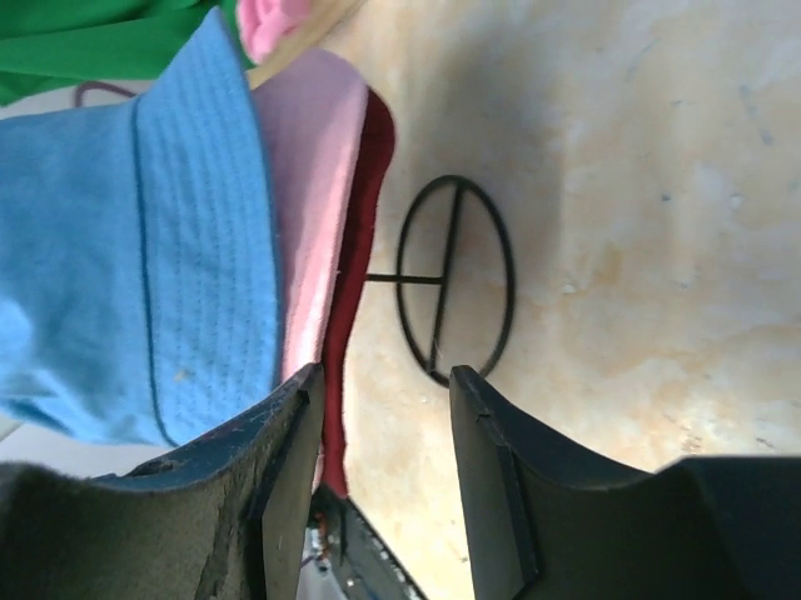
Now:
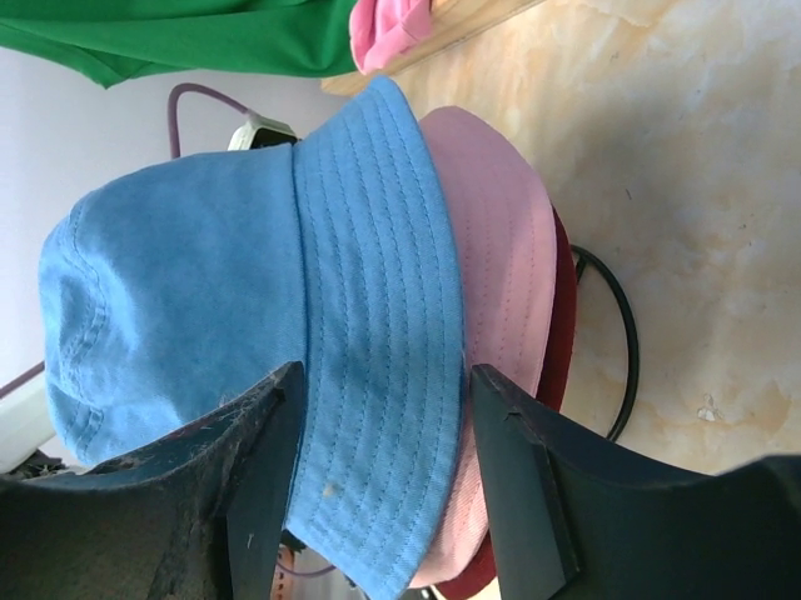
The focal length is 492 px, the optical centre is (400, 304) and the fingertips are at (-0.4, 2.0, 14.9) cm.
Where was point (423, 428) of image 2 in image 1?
[252, 295]
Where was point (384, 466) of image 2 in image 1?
[225, 341]
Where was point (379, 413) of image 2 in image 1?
[214, 291]
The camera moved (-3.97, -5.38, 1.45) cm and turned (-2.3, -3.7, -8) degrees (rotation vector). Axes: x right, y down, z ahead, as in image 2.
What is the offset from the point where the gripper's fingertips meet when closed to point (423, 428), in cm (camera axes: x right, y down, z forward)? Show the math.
In image 1: (252, 295)
Lens distortion: small
With the camera's turn undone = (252, 295) rotated by (2.3, 3.7, 8) degrees = (290, 258)
Shift in y = 258 - 428 = -170 px
Pixels from centre = 258 - 304 = -46 px
Depth = (focal length * move down - pixels from centre * move ahead) / shift = (492 * (-5.38) - (-46) * 1.45) / (-170) = (-2646.96 - (-66.7)) / (-170) = -2580.26 / (-170) = 15.2 cm
Right of the camera = (x - centre x) * depth / focal length = (423 - 400) * 15.2 / 492 = 0.7 cm
Down from the camera = (y - centre y) * depth / focal length = (428 - 304) * 15.2 / 492 = 3.8 cm
From the fingertips = (right, down, depth) - fingertips = (0.7, 3.8, 15.2) - (-0.4, 2.0, 14.9) = (1.1, 1.8, 0.3) cm
Would closing now pinch that exact spot? maybe
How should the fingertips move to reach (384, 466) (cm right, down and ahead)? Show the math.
In image 1: (225, 341)
Lens distortion: small
With the camera's turn undone = (225, 341) rotated by (2.3, 3.7, 8) degrees = (258, 299)
Shift in y = 299 - 466 = -167 px
Pixels from centre = 299 - 304 = -5 px
Depth = (focal length * move down - pixels from centre * move ahead) / shift = (492 * (-5.38) - (-5) * 1.45) / (-167) = (-2646.96 - (-7.25)) / (-167) = -2639.71 / (-167) = 15.8 cm
Right of the camera = (x - centre x) * depth / focal length = (384 - 400) * 15.8 / 492 = -0.5 cm
Down from the camera = (y - centre y) * depth / focal length = (466 - 304) * 15.8 / 492 = 5.2 cm
From the fingertips = (right, down, depth) - fingertips = (-0.5, 5.2, 15.8) - (-0.4, 2.0, 14.9) = (-0.1, 3.2, 0.9) cm
Would closing now pinch that exact spot? no
